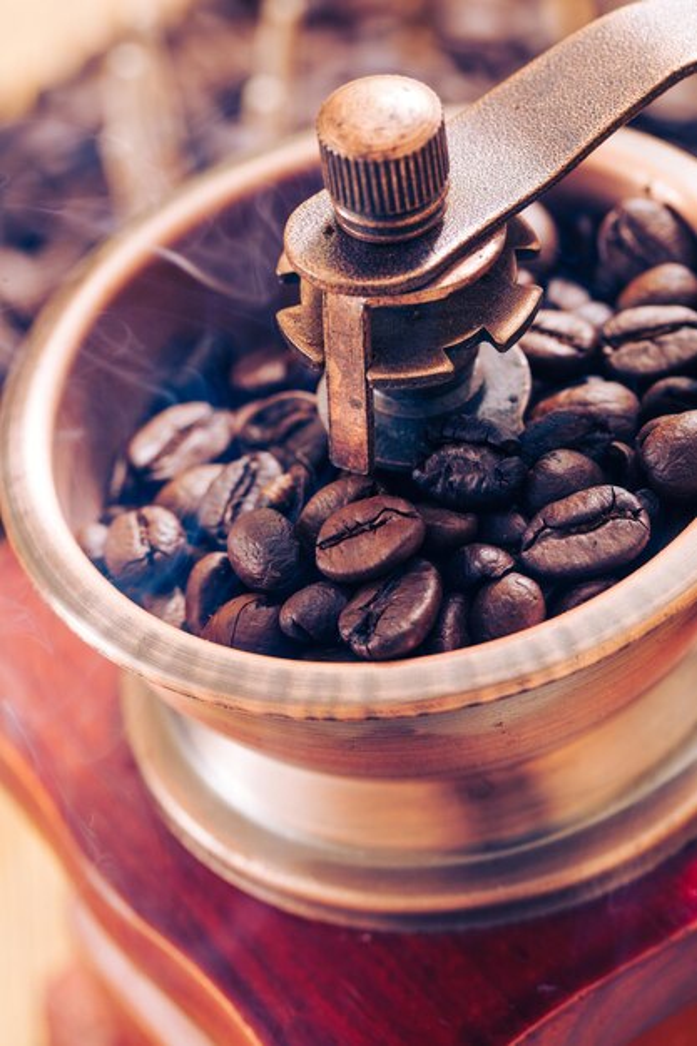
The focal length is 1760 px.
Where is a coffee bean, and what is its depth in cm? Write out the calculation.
Position in the image: (585, 535)
Opposite edges: (520, 557), (647, 515)
Size in the image = √((647 - 520)² + (557 - 515)²) = 134 px
Physical size ≈ 1.2 cm
Depth = focal length × physical size / size in the image = 1760 × 1.2 / 134 = 15.8 cm
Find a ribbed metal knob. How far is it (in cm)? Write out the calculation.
Position in the image: (385, 157)
Opposite edges: (376, 77), (393, 241)
Size in the image = √((393 - 376)² + (241 - 77)²) = 165 px
Physical size ≈ 1.3 cm
Depth = focal length × physical size / size in the image = 1760 × 1.3 / 165 = 13.9 cm
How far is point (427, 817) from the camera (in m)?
0.174
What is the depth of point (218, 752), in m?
0.186
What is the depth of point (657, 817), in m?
0.178
